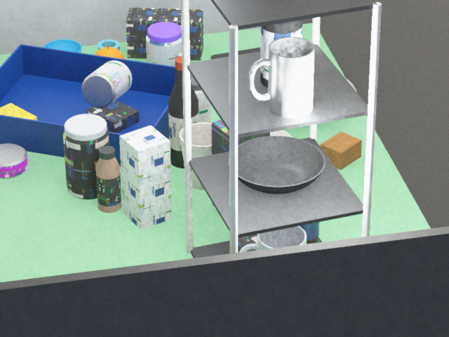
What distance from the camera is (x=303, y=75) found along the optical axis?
2.63 m

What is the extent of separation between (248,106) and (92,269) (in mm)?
494

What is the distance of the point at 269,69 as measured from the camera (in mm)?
2648

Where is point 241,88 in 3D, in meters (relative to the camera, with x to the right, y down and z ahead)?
(0.029, -0.134, 2.752)

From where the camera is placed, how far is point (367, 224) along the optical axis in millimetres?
2799

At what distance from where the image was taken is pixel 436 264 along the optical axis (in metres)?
2.72

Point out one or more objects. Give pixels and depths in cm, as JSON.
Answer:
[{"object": "can", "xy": [106, 83], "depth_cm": 337.2}, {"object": "jar", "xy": [83, 153], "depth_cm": 312.6}]

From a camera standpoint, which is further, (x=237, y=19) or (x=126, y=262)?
(x=126, y=262)

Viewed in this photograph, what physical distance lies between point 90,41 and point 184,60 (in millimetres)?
1117

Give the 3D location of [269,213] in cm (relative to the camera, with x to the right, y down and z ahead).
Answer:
(7.6, 7.6, 278.2)

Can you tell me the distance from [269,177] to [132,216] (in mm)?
356

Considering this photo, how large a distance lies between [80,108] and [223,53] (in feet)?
1.26

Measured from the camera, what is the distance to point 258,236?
9.476ft

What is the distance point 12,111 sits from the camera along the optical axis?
11.204 feet

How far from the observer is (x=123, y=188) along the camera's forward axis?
3110 mm

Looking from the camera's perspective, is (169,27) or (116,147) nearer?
(116,147)

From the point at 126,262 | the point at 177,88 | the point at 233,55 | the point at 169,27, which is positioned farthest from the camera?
the point at 169,27

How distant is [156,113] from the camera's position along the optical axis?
3465 millimetres
